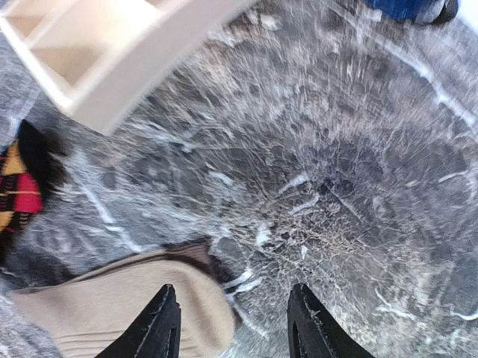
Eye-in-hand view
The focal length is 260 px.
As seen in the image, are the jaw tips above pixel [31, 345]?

yes

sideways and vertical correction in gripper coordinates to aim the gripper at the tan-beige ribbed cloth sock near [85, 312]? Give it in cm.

11 to the left, then 7 down

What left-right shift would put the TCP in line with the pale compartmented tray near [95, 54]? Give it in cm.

11 to the left

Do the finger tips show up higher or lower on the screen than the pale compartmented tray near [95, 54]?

lower

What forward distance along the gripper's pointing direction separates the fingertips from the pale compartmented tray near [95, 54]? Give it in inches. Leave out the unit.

6

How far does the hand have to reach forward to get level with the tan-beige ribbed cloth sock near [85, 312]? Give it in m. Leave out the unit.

0.03

